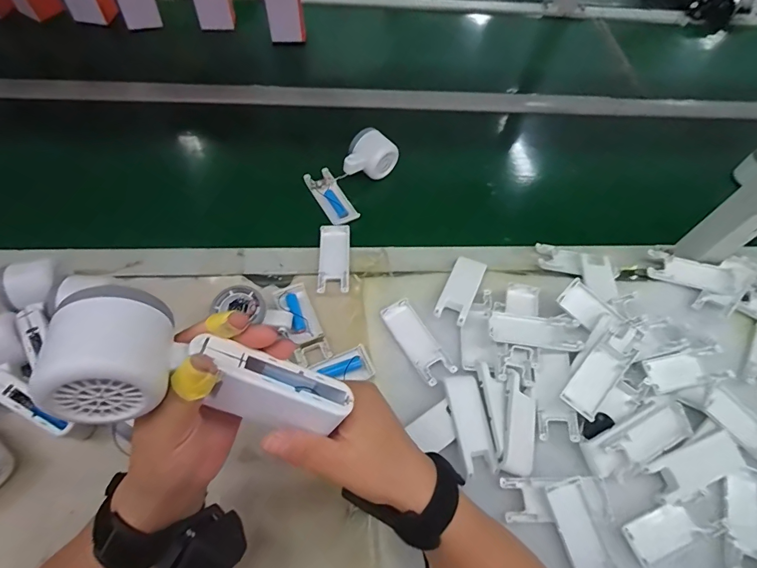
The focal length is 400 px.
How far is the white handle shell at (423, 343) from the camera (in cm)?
46.9
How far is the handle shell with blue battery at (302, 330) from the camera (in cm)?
47.9
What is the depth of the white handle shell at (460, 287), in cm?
51.3
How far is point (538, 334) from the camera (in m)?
0.47
